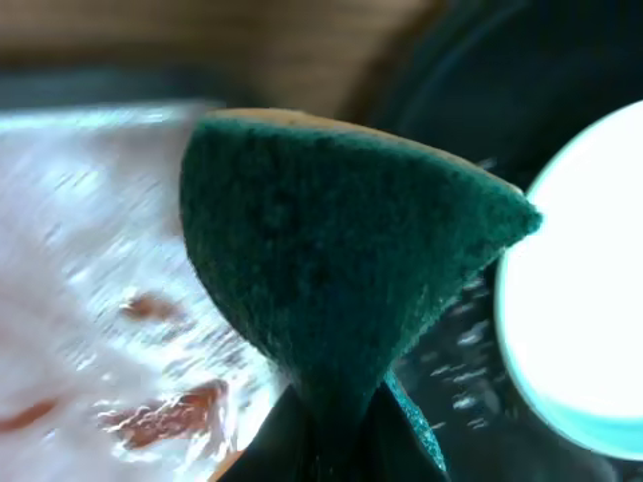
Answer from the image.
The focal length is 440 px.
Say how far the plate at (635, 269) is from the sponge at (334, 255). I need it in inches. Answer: 9
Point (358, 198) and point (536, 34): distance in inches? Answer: 8
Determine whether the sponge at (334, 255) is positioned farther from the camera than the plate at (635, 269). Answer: no
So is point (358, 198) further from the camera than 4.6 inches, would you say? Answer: no
